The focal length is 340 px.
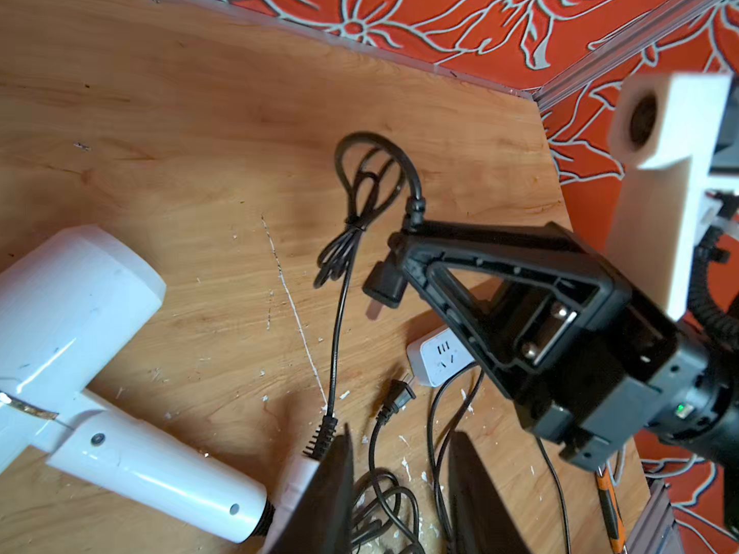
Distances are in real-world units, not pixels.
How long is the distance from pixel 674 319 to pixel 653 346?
0.043 feet

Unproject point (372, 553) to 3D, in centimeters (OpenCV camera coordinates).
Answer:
(0.4, 22.4, 31.5)

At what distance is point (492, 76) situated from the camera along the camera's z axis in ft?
1.916

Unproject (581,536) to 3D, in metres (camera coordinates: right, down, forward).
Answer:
(0.289, 0.328, 0.464)

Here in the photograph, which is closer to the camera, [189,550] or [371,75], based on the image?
[189,550]

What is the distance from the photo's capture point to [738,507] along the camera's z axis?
0.156m

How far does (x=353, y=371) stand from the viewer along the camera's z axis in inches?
13.12

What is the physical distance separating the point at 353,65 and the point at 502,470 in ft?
1.589

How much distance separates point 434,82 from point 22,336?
1.603ft

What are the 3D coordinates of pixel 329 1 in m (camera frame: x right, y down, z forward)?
(-0.043, -0.286, 0.368)

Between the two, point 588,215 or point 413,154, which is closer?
point 413,154

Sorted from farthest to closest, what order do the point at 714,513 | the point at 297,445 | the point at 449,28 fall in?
the point at 714,513 → the point at 449,28 → the point at 297,445

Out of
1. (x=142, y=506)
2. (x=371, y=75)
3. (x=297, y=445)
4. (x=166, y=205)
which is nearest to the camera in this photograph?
(x=142, y=506)

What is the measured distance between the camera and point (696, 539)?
1.972 ft

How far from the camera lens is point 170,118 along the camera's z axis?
11.32 inches

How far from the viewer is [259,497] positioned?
0.248 m

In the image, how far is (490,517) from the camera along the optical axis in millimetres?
66

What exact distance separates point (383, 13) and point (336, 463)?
0.464 meters

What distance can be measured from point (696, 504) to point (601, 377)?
0.751m

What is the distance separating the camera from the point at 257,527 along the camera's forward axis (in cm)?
24.9

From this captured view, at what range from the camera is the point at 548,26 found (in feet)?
1.596

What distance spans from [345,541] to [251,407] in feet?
0.705

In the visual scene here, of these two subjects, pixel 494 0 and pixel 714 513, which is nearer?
pixel 494 0
